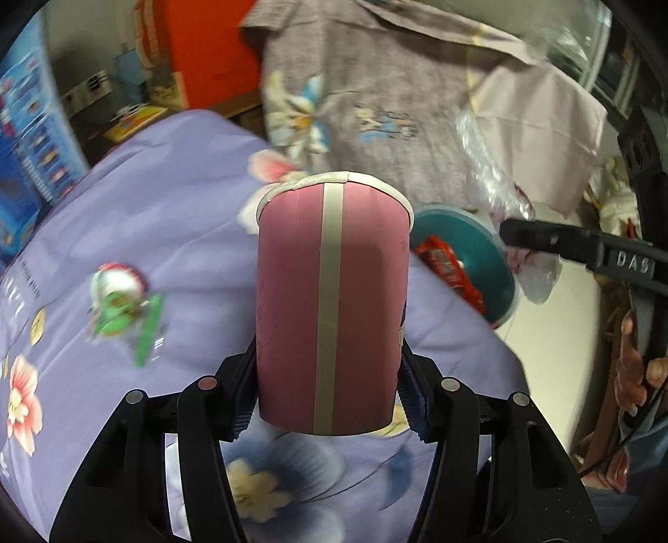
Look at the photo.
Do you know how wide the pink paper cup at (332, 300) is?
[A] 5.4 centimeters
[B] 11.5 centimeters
[A]
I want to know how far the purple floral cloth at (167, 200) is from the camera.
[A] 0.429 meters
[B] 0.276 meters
[B]
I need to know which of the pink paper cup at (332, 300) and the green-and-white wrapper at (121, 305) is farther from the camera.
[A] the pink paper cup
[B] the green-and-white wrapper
[B]
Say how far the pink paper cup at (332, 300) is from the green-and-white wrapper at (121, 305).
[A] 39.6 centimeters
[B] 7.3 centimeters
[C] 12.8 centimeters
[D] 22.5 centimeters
[D]
